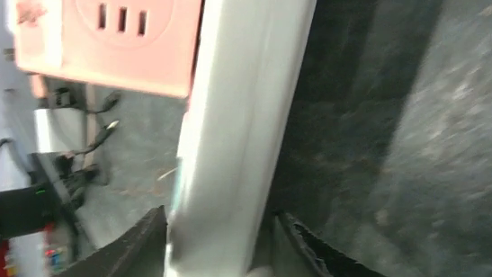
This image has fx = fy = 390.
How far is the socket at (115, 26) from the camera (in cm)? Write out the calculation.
Physical size: about 5.0 cm
Edge pixels: (14, 26), (198, 26)
Apparent size = 198 - 14 = 184 px
Distance from the camera = focal length * physical size / apparent size = 390 * 5.0 / 184 = 10.6 cm
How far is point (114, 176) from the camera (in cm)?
34.6
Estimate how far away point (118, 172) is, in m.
0.337
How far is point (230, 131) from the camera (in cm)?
12.2
